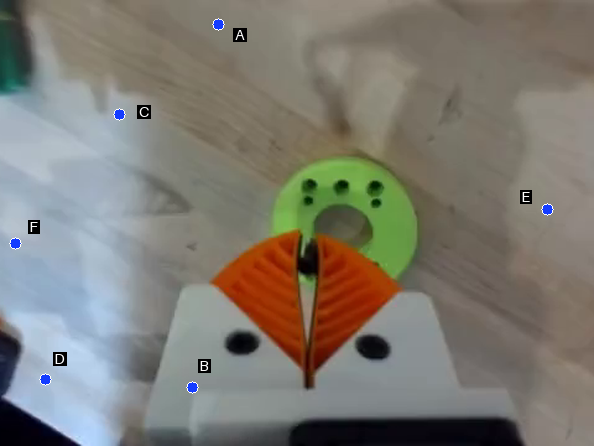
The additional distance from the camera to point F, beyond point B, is 250 mm.
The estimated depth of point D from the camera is 399 mm.
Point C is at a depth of 296 mm.
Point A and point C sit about 90 mm from each other.
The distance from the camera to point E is 268 mm.
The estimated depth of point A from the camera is 262 mm.
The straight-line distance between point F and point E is 378 mm.
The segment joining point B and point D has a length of 371 mm.
